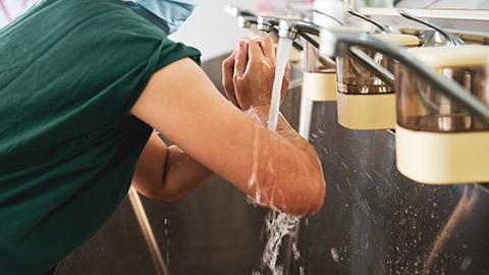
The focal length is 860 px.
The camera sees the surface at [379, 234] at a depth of 1.45 meters.
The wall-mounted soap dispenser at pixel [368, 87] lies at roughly 1.31 meters from the camera.
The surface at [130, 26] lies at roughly 1.25 meters from the camera.
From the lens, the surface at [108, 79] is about 1.24 meters away.
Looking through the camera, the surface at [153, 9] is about 1.40 meters away.
